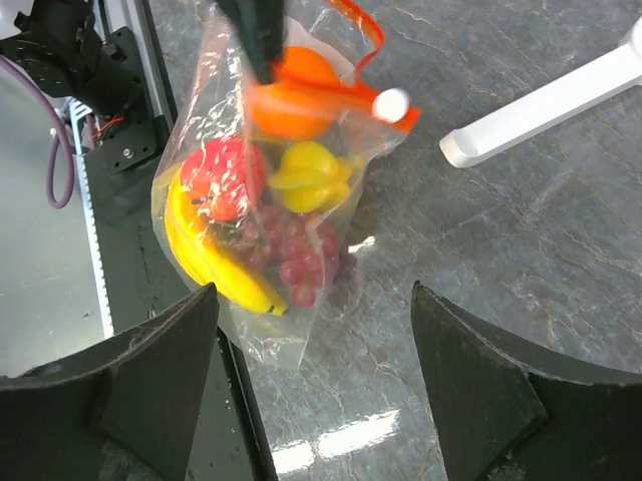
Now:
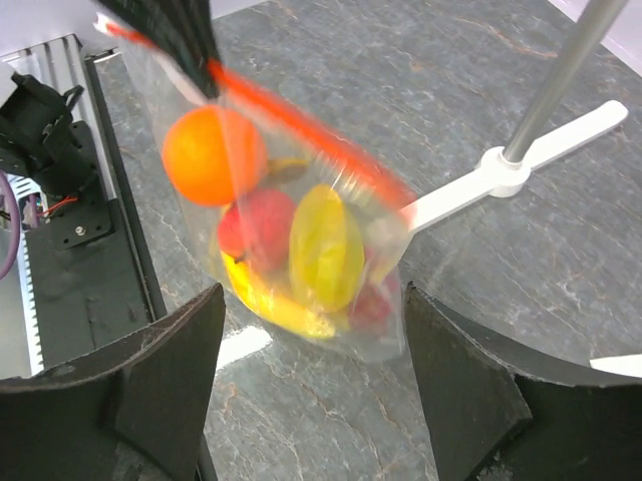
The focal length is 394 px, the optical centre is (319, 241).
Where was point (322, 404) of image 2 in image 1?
[373, 355]
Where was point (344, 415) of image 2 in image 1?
[397, 370]
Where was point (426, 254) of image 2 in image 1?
[524, 175]
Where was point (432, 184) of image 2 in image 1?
[545, 75]
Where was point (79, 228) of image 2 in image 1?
[127, 151]
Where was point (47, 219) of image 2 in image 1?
[100, 142]
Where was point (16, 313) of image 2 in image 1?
[83, 236]
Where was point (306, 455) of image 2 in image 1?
[351, 407]
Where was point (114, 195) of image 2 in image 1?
[160, 112]
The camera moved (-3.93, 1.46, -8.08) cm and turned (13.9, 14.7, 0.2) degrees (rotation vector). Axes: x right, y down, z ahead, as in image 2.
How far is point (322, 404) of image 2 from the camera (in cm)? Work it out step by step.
In image 1: (373, 355)
Lens distortion: small
Corrected for the turn = (373, 355) rotated by (-13.9, -14.7, -0.2) degrees = (272, 469)
Shift in y = 469 − 404 = 65 px
Pixels from centre = 469 − 241 = 228 px
Depth = (focal length × move down − pixels from centre × move ahead) ÷ shift = (394 × 1.46 − 228 × (-8.08)) ÷ 65 = (575.24 − (-1842.24)) ÷ 65 = 2417.48 ÷ 65 = 37.2 cm
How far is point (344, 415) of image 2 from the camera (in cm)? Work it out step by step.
In image 1: (397, 370)
Lens distortion: small
Corrected for the turn = (397, 370) rotated by (-13.9, -14.7, -0.2) degrees = (298, 484)
Shift in y = 484 − 415 = 69 px
Pixels from centre = 484 − 241 = 243 px
Depth = (focal length × move down − pixels from centre × move ahead) ÷ shift = (394 × 1.46 − 243 × (-8.08)) ÷ 69 = (575.24 − (-1963.44)) ÷ 69 = 2538.68 ÷ 69 = 36.8 cm
